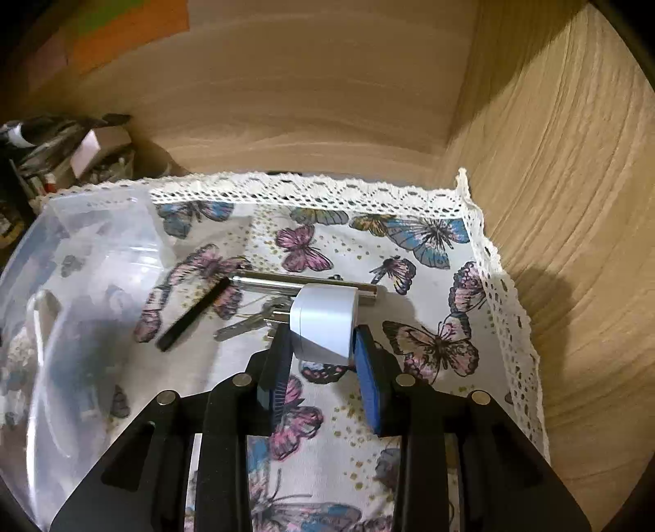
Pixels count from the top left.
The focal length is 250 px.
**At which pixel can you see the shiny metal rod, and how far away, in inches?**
<286, 284>, 7.3in

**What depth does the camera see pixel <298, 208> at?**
about 9.5in

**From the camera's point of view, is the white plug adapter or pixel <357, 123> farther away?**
pixel <357, 123>

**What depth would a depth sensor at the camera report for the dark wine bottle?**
not in frame

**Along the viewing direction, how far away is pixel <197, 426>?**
about 2.4in

